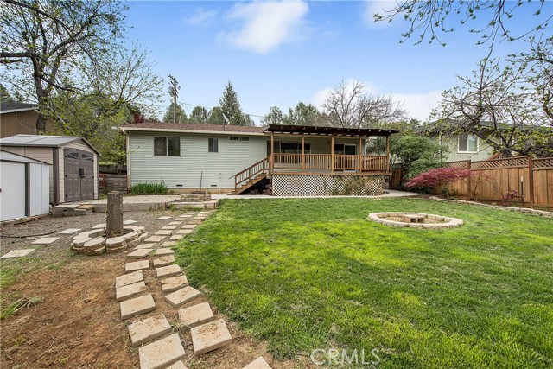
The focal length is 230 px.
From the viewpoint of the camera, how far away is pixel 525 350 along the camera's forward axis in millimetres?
1393

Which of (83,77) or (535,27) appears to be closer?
(535,27)

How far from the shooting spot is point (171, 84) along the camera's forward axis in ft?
70.0

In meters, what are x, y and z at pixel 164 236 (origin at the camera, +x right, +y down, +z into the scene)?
(-2.06, 0.95, 4.26)

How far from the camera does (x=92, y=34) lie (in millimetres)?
5676

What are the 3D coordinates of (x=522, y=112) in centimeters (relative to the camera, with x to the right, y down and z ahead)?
(848, -247, 798)

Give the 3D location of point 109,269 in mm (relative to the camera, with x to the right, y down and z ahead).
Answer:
(-2046, 1036, 2830)

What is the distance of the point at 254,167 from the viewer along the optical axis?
42.4 feet

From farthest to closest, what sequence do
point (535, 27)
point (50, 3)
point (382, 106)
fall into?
1. point (382, 106)
2. point (50, 3)
3. point (535, 27)

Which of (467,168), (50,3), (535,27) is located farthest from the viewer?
(467,168)

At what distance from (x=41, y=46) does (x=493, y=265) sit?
10364mm

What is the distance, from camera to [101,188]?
12.2m

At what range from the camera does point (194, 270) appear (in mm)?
2672

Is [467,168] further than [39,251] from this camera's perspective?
Yes

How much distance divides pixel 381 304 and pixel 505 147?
1063cm

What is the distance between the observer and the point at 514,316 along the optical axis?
1.74 m

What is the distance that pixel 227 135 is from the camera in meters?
12.8

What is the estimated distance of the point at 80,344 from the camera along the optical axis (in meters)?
1.59

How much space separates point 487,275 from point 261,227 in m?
3.41

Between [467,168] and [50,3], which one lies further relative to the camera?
[467,168]

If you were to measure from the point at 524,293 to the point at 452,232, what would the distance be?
241 cm

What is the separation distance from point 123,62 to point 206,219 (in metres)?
12.9

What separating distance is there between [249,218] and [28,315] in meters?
4.04
